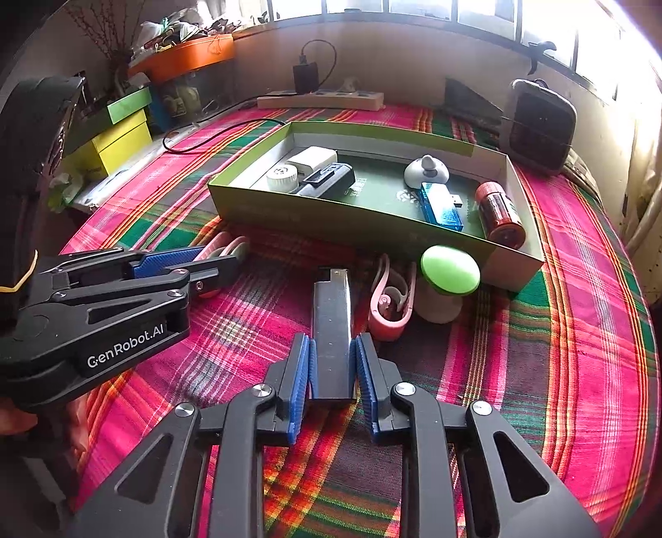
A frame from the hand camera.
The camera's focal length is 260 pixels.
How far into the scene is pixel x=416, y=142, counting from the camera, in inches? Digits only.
8.7

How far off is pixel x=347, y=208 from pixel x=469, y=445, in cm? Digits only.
13.0

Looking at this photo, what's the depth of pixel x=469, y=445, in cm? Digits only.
5.5

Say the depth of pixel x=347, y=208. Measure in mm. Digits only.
143

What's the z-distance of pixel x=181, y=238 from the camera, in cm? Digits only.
18.8

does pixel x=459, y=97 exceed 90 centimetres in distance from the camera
No.

